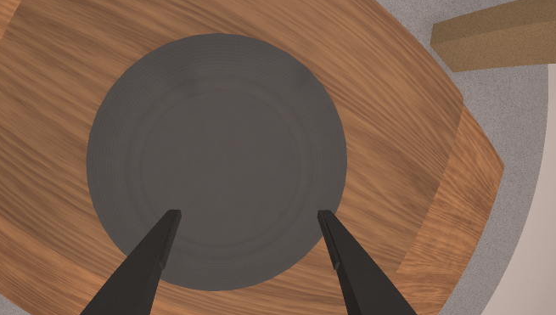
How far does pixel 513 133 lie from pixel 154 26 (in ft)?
9.50

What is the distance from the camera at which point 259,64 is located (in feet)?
0.70

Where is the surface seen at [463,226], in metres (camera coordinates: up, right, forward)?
(-0.146, 0.386, 0.405)

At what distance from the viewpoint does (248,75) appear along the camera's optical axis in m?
0.21

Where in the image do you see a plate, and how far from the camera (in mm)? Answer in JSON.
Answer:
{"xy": [218, 159], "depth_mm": 222}

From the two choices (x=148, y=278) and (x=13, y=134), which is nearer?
(x=148, y=278)

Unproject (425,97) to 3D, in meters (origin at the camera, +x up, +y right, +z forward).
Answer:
(0.080, 0.211, 0.304)

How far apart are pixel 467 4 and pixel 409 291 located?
6.465 ft

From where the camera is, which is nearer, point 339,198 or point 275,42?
point 275,42

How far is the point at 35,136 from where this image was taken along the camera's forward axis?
0.525 feet

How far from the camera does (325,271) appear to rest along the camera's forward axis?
0.953ft

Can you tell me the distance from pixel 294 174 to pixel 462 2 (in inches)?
77.43

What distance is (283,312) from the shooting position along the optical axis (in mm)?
283

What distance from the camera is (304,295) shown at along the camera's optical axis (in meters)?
0.29

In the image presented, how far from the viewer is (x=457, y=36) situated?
919 mm

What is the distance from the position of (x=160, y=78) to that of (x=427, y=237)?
1.448 ft

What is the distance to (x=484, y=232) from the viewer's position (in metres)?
1.69
